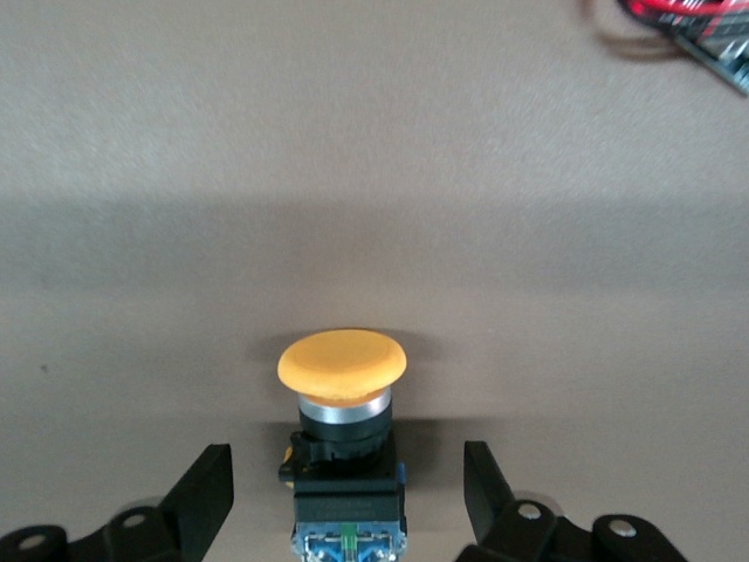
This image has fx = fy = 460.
To pick up the yellow-capped button @ (336, 365), how wide is it across? I need it in centimeters.
3.9 centimeters

